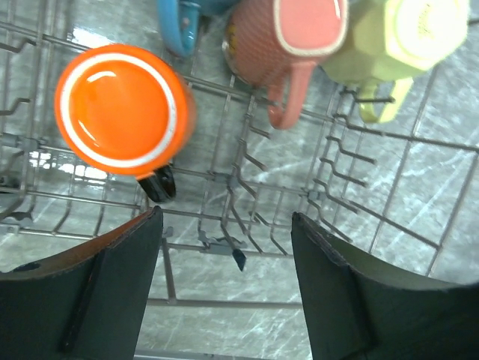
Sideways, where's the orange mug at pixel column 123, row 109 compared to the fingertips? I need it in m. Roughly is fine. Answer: 0.07 meters left
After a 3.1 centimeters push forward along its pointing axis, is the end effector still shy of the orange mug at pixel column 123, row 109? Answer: yes
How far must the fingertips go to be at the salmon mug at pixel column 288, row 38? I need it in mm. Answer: 117 millimeters
